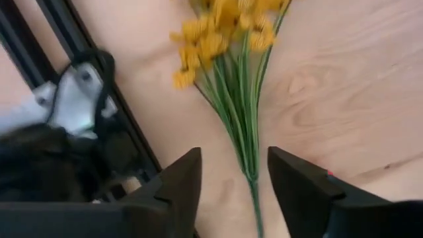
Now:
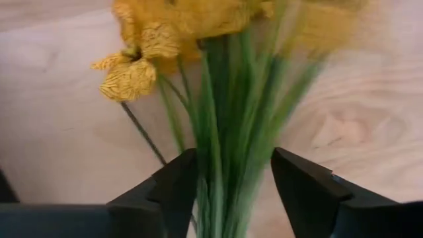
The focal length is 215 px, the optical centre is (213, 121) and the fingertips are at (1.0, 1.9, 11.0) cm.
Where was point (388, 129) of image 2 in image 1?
[333, 76]
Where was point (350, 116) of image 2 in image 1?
[308, 73]
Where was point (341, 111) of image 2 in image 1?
[302, 71]
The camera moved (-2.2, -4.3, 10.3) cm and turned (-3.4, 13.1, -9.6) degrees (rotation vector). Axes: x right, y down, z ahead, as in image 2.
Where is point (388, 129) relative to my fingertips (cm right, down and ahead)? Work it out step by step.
In image 1: (333, 76)
Lens distortion: small
Corrected for the turn = (333, 76) rotated by (3.4, -13.1, 9.6) degrees = (282, 83)
Shift in x = 282 - 388 = -106 px
Pixels from centre = 282 - 213 = 69 px
Depth = (focal length * move right - pixels from centre * move ahead) / shift = (215 * (-2.2) - 69 * 10.3) / (-106) = (-473 - 710.7) / (-106) = -1183.7 / (-106) = 11.2 cm
Right of the camera ~ 9.3 cm
Down from the camera ~ 0.4 cm
Offset = (right, down, depth) - fingertips = (9.3, 0.4, 11.2) - (1.0, 1.9, 11.0) = (8.3, -1.5, 0.2) cm
Between the fingers? no
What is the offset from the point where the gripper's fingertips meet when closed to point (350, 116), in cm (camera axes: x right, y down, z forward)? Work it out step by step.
In image 1: (308, 73)
Lens distortion: small
Corrected for the turn = (308, 73) rotated by (3.4, -13.1, 9.6) degrees = (262, 75)
Shift in x = 262 - 350 = -88 px
Pixels from centre = 262 - 213 = 49 px
Depth = (focal length * move right - pixels from centre * move ahead) / shift = (215 * (-2.2) - 49 * 10.3) / (-88) = (-473 - 504.7) / (-88) = -977.7 / (-88) = 11.1 cm
Right of the camera = (x - centre x) * depth / focal length = (350 - 213) * 11.1 / 215 = 7.1 cm
Down from the camera = (y - centre y) * depth / focal length = (116 - 121) * 11.1 / 215 = -0.3 cm
Offset = (right, down, depth) - fingertips = (7.1, -0.3, 11.1) - (1.0, 1.9, 11.0) = (6.1, -2.2, 0.1) cm
Between the fingers? no
